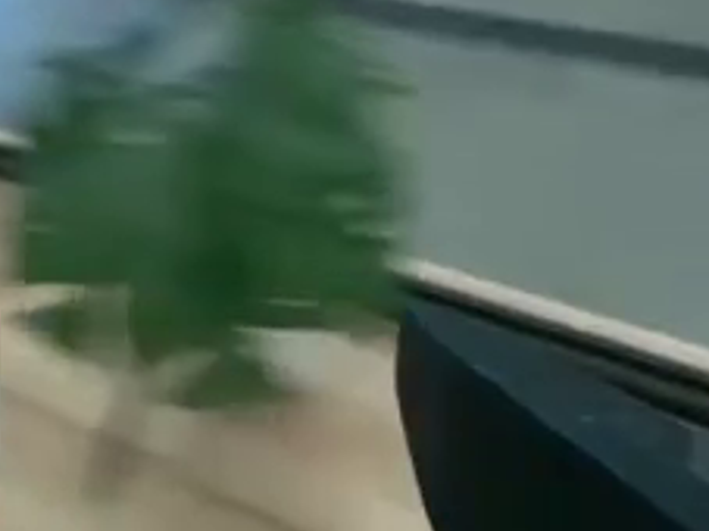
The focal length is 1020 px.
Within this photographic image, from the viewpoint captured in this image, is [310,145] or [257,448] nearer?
[310,145]

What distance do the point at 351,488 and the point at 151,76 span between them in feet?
0.75

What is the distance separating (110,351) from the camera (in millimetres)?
412

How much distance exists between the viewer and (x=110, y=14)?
229.7cm

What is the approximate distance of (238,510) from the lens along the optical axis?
1.723 ft

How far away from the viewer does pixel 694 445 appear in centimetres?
8.2

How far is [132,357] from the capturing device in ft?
1.32

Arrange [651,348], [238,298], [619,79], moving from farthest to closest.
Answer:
[619,79], [651,348], [238,298]

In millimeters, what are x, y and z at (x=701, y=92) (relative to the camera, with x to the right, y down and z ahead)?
(570, -299, 1878)

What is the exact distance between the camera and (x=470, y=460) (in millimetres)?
95

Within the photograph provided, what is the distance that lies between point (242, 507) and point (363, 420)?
7.7 cm

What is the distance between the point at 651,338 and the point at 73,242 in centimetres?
29.1

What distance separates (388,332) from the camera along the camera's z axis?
577 mm

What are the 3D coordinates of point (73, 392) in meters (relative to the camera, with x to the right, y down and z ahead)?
(-0.164, 0.075, 0.583)

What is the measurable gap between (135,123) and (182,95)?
24 mm

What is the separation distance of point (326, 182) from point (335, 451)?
0.19 meters

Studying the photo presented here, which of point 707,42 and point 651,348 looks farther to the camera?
point 707,42

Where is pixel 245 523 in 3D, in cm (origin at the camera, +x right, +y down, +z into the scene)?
(-5.7, 12.9, 52.1)

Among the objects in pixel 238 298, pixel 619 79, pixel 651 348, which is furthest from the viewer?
pixel 619 79

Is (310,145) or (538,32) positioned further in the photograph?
(538,32)

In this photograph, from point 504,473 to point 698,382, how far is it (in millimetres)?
456

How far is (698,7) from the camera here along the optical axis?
1.99 m

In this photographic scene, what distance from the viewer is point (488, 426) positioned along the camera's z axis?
0.300 ft
